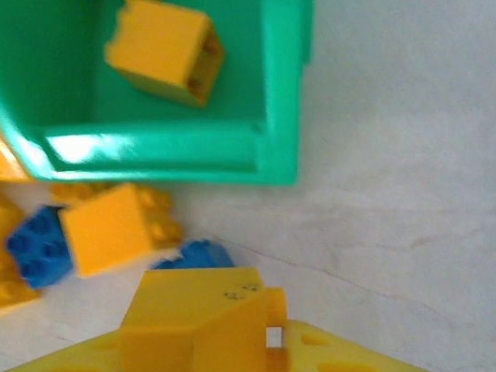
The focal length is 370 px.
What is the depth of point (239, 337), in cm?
7.7
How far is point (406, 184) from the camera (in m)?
0.156
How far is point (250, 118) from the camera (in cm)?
17.5
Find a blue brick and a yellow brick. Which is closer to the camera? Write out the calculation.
Blue brick: at (35, 245), depth ≈ 18.5 cm
Yellow brick: at (164, 47), depth ≈ 15.3 cm
Compare the depths: 15.3 < 18.5
Closer: yellow brick
